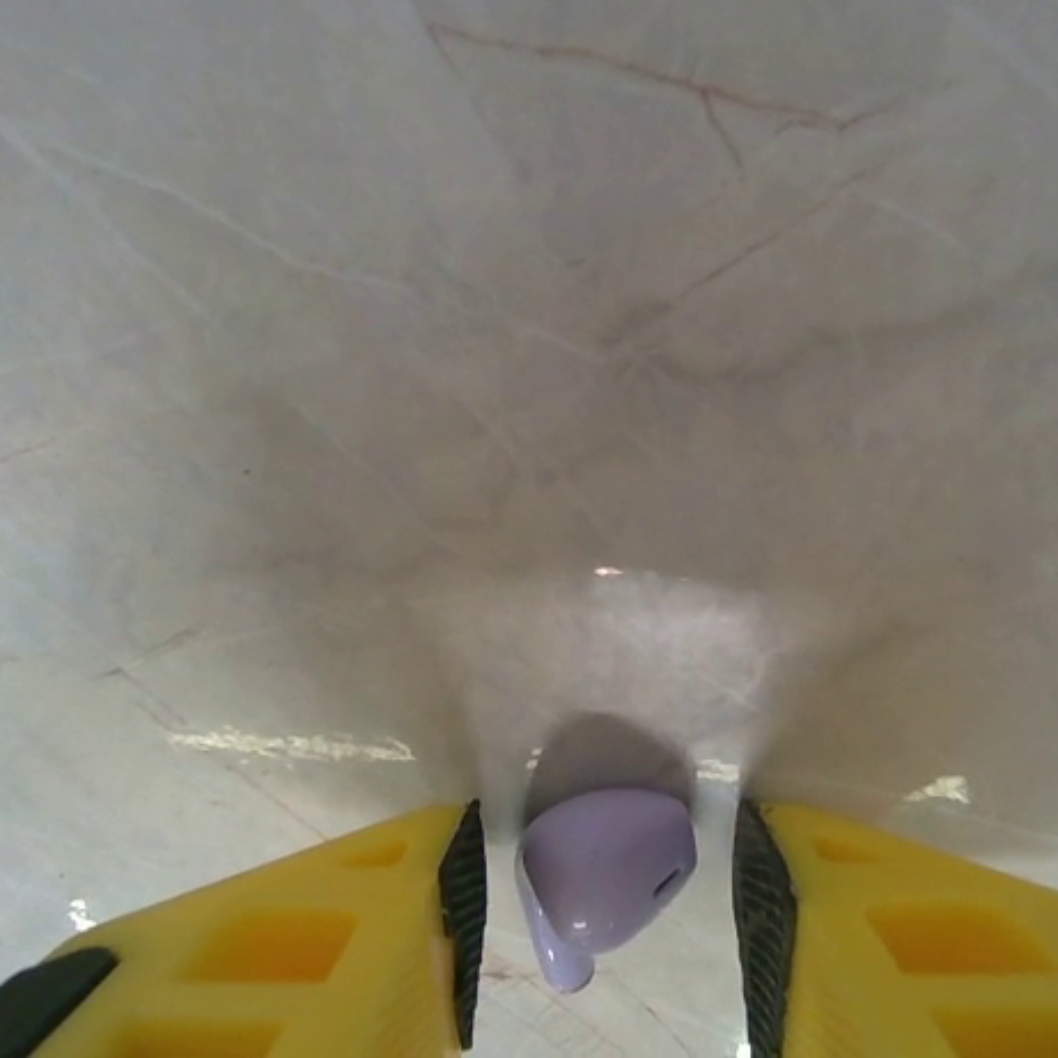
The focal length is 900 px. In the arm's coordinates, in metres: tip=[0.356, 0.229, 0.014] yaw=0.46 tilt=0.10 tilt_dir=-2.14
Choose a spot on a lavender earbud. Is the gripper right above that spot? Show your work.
Lavender earbud: pixel (609, 864)
Spot straight below the gripper: (607, 850)
Gap right in the picture ≈ 0.001 m
Gap up in the picture ≈ 0.004 m
Picture right, in the arm's axes = (cos(yaw), sin(yaw)) = (cos(0.46), sin(0.46)) = (0.896, 0.444)
Picture up, in the arm's axes = (-sin(yaw), cos(yaw)) = (-0.444, 0.896)
Move = gap right × picture right + gap up × picture up = 0.001 × (0.896, 0.444) + 0.004 × (-0.444, 0.896) = (-0.001, 0.004) m
Target = tip + move = (0.356, 0.229) + (-0.001, 0.004) = (0.355, 0.233) m
Distance to move = √((-0.001)² + 0.004²) = 0.004 m
Lined up (within 0.02 m)? 0.004 < 0.02, so yes
